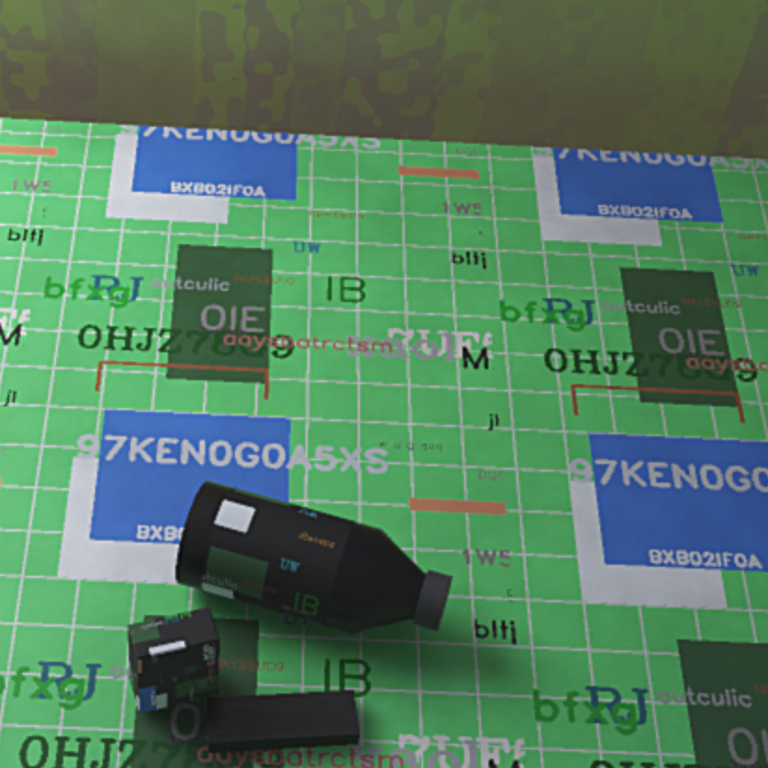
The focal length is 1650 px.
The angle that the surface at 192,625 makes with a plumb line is 90 deg.
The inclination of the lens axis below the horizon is 48 deg.
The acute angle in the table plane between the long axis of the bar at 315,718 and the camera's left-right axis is 8 deg.
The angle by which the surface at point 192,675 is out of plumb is 0 deg.
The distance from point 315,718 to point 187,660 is 74 millimeters.
